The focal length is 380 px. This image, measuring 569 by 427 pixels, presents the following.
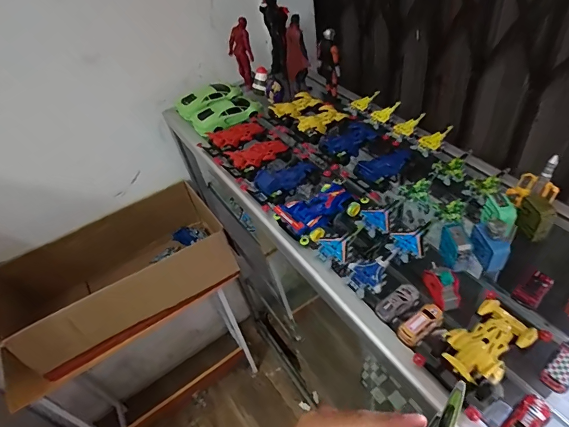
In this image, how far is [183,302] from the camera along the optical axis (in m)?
1.059

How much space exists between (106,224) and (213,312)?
0.588 m

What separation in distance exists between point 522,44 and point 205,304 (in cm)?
131.3

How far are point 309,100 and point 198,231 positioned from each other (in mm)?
604

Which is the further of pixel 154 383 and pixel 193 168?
pixel 154 383

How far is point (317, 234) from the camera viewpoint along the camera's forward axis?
580mm

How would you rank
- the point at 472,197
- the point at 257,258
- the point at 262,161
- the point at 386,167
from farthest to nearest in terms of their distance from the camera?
the point at 257,258 > the point at 262,161 > the point at 386,167 > the point at 472,197

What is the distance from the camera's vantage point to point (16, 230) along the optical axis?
1.106 meters

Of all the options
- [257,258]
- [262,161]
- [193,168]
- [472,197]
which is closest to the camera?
[472,197]

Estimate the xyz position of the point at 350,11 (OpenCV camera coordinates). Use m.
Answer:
(0.203, -0.614, 1.138)

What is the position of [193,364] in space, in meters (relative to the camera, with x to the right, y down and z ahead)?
(-0.408, 0.690, 1.759)

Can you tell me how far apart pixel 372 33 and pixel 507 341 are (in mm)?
922

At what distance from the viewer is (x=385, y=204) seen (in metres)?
0.600

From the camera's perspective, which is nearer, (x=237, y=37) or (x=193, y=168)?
(x=237, y=37)

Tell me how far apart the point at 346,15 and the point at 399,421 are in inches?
46.61

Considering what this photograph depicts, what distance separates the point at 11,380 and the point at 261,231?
664 mm

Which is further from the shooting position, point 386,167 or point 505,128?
point 505,128

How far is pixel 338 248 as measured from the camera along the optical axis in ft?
1.820

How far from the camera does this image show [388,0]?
940 mm

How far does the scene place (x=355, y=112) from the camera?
0.833 m

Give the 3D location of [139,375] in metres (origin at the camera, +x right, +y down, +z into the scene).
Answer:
(-0.580, 0.657, 1.591)

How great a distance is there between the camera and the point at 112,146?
4.007 feet

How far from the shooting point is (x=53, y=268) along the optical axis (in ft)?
3.626
